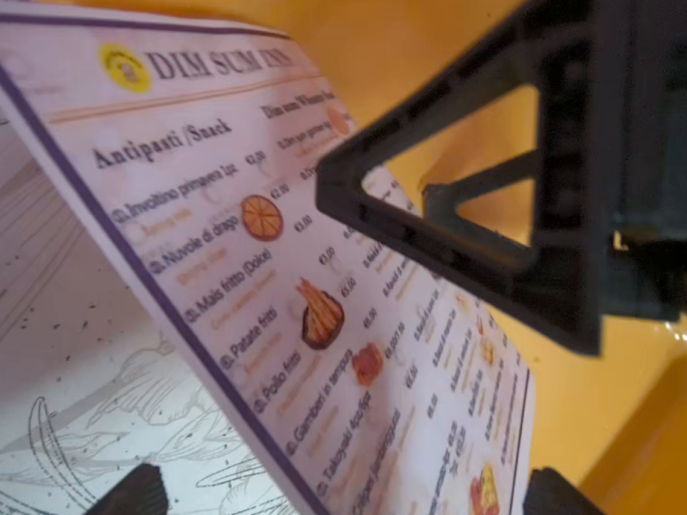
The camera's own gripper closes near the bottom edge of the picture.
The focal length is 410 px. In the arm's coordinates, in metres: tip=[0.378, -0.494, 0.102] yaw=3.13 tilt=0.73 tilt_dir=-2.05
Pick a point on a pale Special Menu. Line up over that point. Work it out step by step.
Pale Special Menu: at (361, 368)
Where the gripper would land: (347, 489)
Error right in the picture ~ 0.010 m
Error up in the picture ~ 0.025 m
Picture right, in the arm's axes = (cos(yaw), sin(yaw)) = (cos(3.13), sin(3.13)) = (-1.000, 0.012)
Picture up, in the arm's axes = (-sin(yaw), cos(yaw)) = (-0.012, -1.000)
Move = error right * picture right + error up * picture up = 0.010 * (-1.000, 0.012) + 0.025 * (-0.012, -1.000) = (-0.010, -0.025) m
Goal = tip + move = (0.378, -0.494) + (-0.010, -0.025) = (0.368, -0.519) m
Distance to move = sqrt((-0.010)**2 + (-0.025)**2) = 0.027 m
Lined up to begin with (within 0.02 m)? 0.027 >= 0.02, so no
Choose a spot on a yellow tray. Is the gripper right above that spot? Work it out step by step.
Yellow tray: at (666, 426)
Where the gripper would land: (347, 489)
Error right in the picture ~ 0.233 m
Error up in the picture ~ -0.018 m (measured parallel to the ground, though from here the point appears above the landing spot)
Picture right, in the arm's axes = (cos(yaw), sin(yaw)) = (cos(3.13), sin(3.13)) = (-1.000, 0.012)
Picture up, in the arm's axes = (-sin(yaw), cos(yaw)) = (-0.012, -1.000)
Move = error right * picture right + error up * picture up = 0.233 * (-1.000, 0.012) + (-0.018) * (-0.012, -1.000) = (-0.233, 0.021) m
Goal = tip + move = (0.378, -0.494) + (-0.233, 0.021) = (0.145, -0.473) m
Distance to move = sqrt((-0.233)**2 + 0.021**2) = 0.234 m
Lined up (within 0.02 m)? 0.234 >= 0.02, so no
